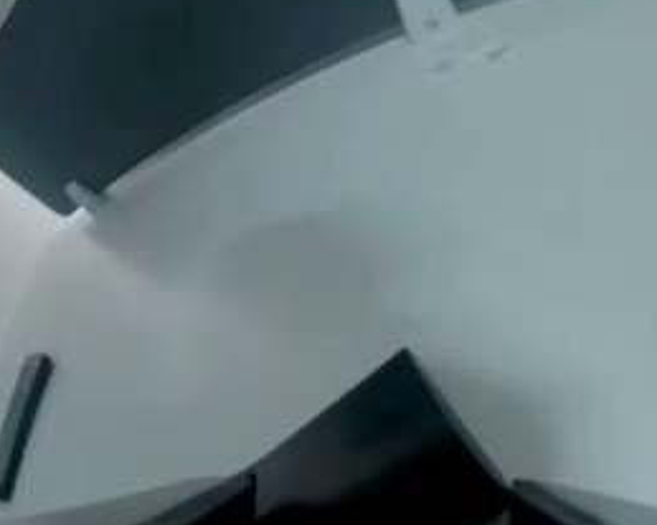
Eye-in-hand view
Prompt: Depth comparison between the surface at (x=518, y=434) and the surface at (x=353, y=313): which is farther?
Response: surface at (x=353, y=313)

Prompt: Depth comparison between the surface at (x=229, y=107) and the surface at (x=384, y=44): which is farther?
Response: surface at (x=229, y=107)

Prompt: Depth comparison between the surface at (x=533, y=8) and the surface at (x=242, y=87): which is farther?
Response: surface at (x=242, y=87)

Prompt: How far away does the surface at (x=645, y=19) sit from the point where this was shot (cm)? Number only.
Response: 17.6

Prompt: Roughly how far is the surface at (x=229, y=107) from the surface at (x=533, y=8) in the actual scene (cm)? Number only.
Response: 31.4

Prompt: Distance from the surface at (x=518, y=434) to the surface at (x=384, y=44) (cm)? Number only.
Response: 34.4

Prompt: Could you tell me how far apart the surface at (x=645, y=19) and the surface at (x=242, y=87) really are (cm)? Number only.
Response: 35.8

